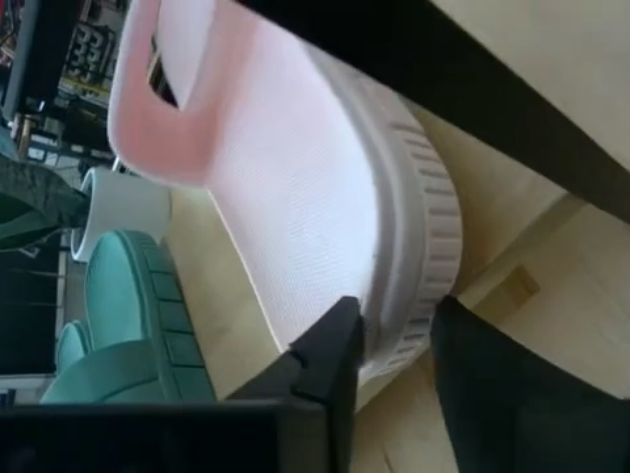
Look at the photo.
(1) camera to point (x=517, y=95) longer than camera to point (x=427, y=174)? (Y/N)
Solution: N
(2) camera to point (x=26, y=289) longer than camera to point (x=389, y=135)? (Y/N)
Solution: Y
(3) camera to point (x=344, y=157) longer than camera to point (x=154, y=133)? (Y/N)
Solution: N
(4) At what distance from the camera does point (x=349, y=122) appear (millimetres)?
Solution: 113 mm
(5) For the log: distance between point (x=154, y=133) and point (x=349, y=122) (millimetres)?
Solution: 116 mm
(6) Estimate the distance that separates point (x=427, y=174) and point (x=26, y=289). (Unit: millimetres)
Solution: 5392 mm
